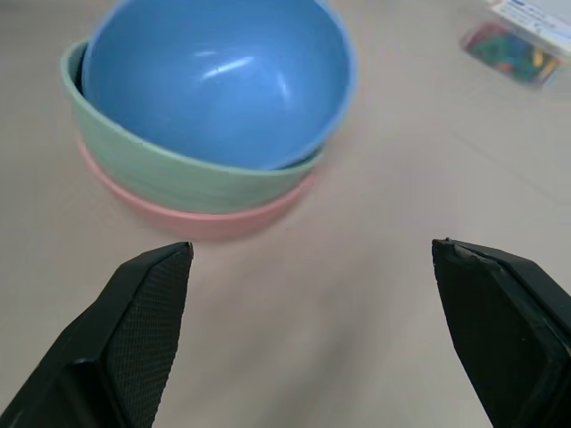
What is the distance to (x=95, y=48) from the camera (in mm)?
183

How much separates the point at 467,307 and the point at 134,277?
0.243 feet

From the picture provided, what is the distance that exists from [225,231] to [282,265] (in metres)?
0.043

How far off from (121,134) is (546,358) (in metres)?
0.164

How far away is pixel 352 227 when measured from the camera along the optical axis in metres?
0.255

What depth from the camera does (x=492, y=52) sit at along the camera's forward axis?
0.442 m

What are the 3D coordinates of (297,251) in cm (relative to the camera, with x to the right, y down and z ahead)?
(1.2, 2.5, 23.6)

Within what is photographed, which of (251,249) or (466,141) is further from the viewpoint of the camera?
(466,141)

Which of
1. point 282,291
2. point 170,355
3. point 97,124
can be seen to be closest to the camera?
point 170,355

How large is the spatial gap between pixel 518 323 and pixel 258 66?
0.232 metres

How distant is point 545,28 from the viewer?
0.417 meters

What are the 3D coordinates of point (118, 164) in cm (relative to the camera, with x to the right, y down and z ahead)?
(-8.1, -2.4, 17.6)

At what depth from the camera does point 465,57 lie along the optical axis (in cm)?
44.4

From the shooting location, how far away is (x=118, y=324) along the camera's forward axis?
0.061 meters

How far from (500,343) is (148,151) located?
0.464 ft

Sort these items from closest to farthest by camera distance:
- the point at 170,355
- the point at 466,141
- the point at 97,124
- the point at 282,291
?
the point at 170,355, the point at 97,124, the point at 282,291, the point at 466,141

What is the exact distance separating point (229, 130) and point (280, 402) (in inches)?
6.77

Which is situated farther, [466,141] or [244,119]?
[466,141]

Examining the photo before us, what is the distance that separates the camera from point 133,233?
8.18 inches

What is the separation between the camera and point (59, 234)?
202mm

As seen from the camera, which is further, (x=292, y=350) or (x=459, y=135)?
(x=459, y=135)

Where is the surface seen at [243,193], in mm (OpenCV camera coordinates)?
(-20, -11, 186)

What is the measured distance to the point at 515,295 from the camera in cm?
6.6
